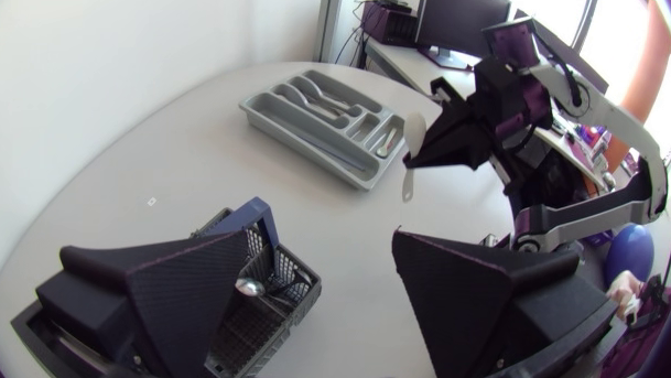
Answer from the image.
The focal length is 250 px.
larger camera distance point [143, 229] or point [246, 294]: point [143, 229]
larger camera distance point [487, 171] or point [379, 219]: point [487, 171]
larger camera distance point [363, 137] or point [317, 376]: point [363, 137]
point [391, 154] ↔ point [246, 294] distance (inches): 16
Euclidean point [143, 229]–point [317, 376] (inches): 15
